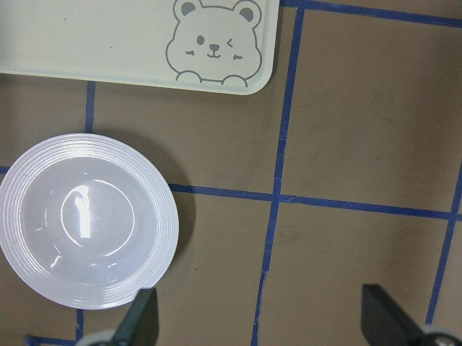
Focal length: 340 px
Which way is the plate at pixel (89, 215), left or right of the gripper jaws? Answer in a sentence.
To bring the tool in line with the plate at pixel (89, 215), nudge it left.

How far ahead of your fingertips is the plate at pixel (89, 215), counting only the way the gripper faces, in metres? Answer in a sentence.
In the pointing direction, the distance still to close between the jaws and the plate at pixel (89, 215) is 0.271 m.

